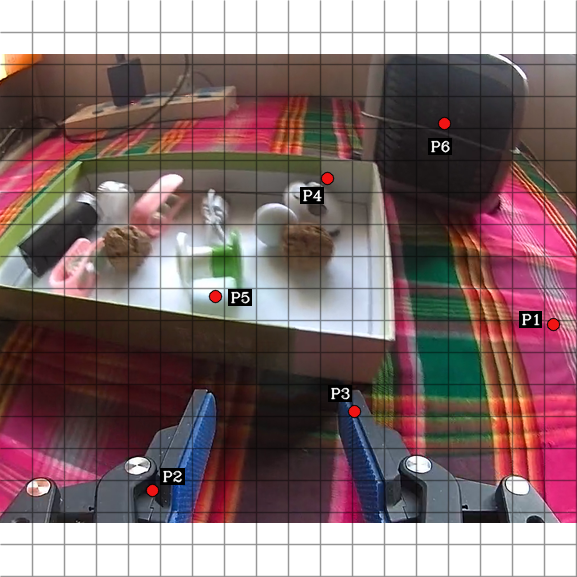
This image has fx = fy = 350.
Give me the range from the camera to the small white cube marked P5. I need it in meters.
0.182
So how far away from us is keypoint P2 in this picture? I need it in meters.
0.067
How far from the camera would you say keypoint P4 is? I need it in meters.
0.233
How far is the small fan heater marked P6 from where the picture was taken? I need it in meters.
0.199
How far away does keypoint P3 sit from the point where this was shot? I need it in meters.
0.101
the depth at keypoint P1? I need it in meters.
0.174
